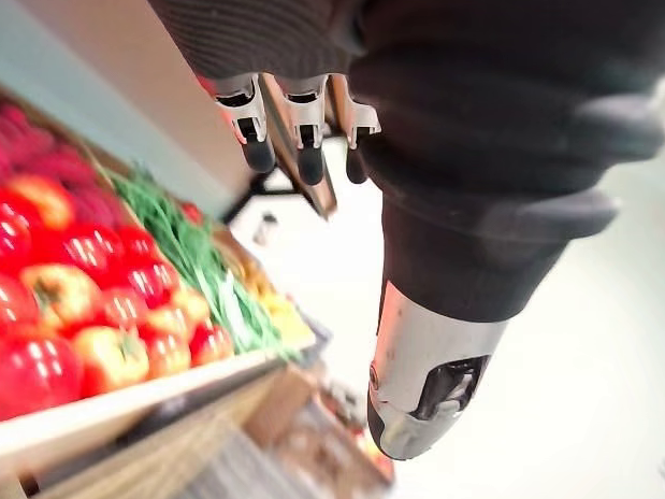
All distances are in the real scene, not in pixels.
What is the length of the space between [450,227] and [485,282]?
0.016 m

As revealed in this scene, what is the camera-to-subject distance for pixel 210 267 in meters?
0.661

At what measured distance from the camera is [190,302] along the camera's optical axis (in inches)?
19.01

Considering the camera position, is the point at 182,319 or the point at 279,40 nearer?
the point at 279,40

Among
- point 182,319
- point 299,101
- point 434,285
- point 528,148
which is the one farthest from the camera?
point 182,319

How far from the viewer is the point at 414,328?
0.266ft

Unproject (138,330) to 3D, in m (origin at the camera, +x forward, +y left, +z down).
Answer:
(0.368, 0.215, 0.090)

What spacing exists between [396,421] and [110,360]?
12.28 inches

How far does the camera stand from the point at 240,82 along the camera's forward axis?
111mm

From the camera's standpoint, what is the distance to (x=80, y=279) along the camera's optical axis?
1.115 feet

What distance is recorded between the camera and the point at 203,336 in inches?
18.46

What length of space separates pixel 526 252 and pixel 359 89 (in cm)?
4.5

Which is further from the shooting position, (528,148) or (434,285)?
(434,285)

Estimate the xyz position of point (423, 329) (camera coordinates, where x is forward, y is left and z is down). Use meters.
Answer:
(0.079, -0.023, 0.020)

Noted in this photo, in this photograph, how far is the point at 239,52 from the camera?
85 millimetres

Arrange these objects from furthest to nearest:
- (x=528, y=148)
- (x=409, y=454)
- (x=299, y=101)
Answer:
(x=299, y=101), (x=409, y=454), (x=528, y=148)

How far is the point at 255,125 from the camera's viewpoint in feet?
0.512

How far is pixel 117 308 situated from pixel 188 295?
13.7 centimetres

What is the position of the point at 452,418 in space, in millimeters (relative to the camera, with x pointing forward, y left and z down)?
(97, -37, 51)

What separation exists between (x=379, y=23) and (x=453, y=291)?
53 mm

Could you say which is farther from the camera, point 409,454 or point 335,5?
point 409,454

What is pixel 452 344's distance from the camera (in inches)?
3.11

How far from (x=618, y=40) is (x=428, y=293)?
5.2cm
